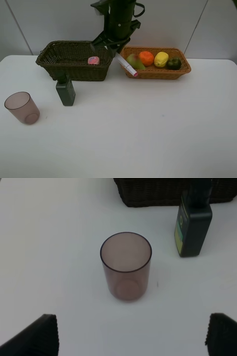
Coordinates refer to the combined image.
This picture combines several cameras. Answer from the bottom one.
**Measure the sideways offset of the bottle at (x=193, y=227) from the jaws.**
3.8 inches to the right

**What's the approach distance from the fingertips to the mauve cup at (x=126, y=266)?**
approximately 9.7 inches

**What's the camera depth reading for the bottle at (x=193, y=227)?**
approximately 14.0 inches

**Check whether the end effector's approach axis comes within 1 inch of the mauve cup at (x=126, y=266). True or false?**
false

